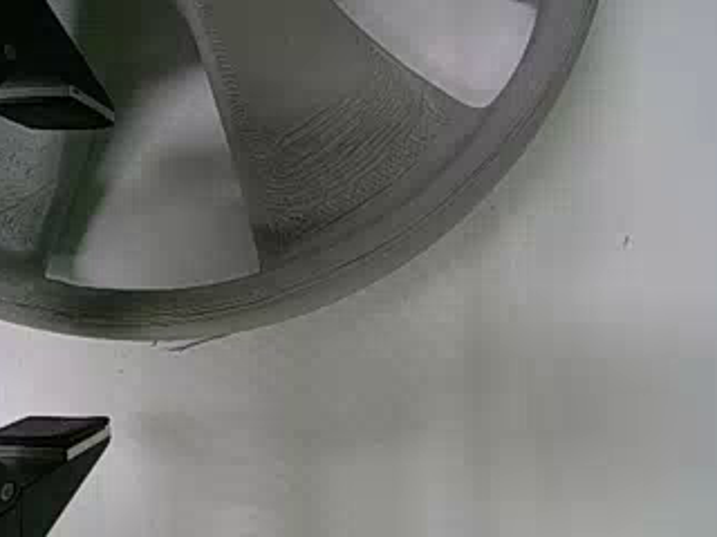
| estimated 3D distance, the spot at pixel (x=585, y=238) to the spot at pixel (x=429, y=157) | 7.5 centimeters |
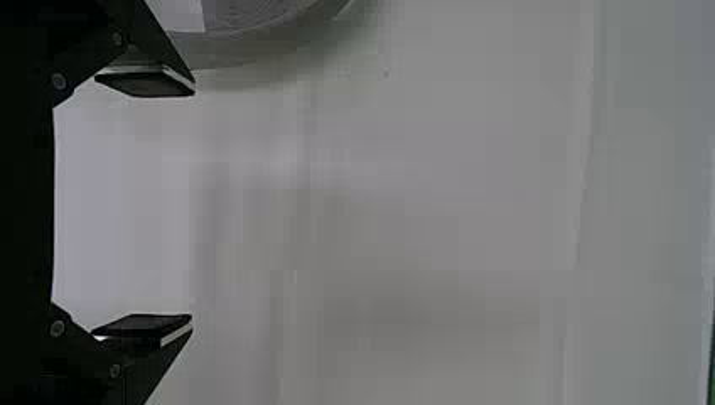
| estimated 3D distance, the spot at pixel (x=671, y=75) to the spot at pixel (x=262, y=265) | 48.0 centimeters |
